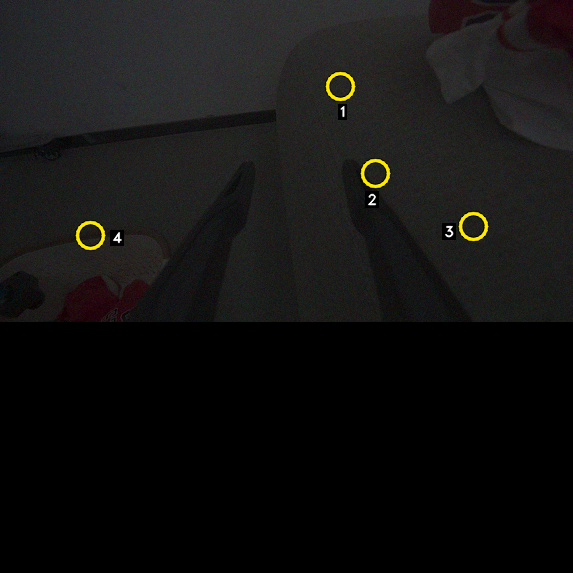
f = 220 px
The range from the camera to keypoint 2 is 5.4 in.
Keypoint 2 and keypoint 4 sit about 16.7 in from each other.
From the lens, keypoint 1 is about 7.9 in away.
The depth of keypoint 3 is 4.0 in.
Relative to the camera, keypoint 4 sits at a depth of 13.1 in.
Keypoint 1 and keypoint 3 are 5.7 in apart.
